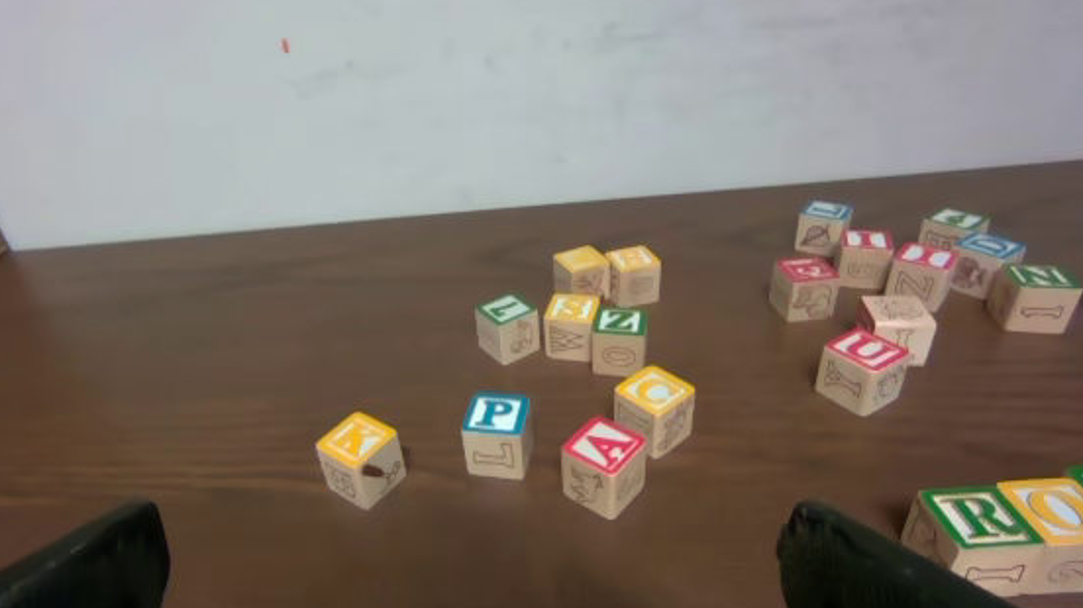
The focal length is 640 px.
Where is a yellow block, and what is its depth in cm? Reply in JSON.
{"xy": [360, 457], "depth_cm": 30.3}
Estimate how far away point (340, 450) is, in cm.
30.9
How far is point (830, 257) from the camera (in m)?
0.470
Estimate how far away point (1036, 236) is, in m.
0.463
